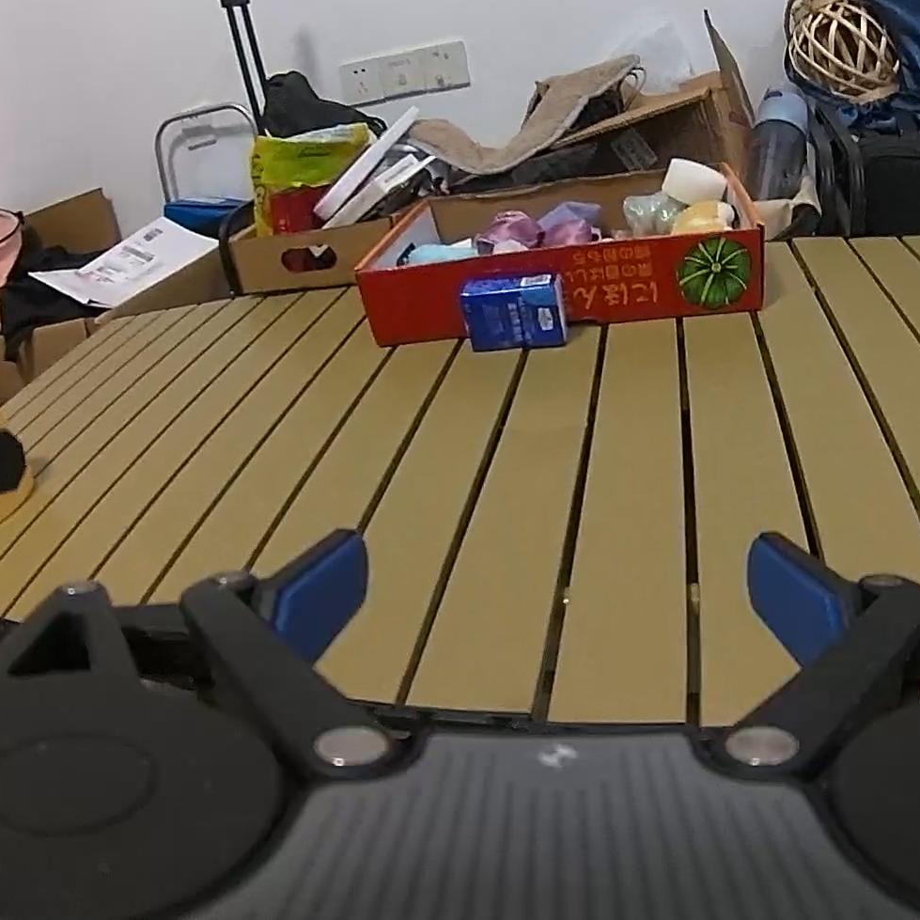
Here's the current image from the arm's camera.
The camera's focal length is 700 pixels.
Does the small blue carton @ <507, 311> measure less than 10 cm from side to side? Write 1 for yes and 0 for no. 1
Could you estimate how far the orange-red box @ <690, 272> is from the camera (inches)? 20 in
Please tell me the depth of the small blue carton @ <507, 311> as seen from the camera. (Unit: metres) 0.51 m
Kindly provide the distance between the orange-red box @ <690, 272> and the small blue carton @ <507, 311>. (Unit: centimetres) 14 cm
